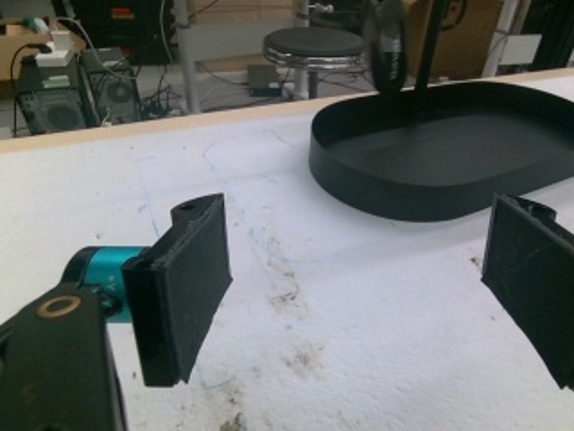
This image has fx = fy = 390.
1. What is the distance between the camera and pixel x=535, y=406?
Maybe 16.0 centimeters.
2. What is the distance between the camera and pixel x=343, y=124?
Maybe 36.0 centimeters.
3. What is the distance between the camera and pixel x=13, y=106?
Maybe 190.4 centimeters.
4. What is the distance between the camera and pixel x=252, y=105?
Maybe 205.6 centimeters.
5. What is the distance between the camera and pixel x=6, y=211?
Maybe 27.2 centimeters.
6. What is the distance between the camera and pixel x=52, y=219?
Maybe 26.4 centimeters.
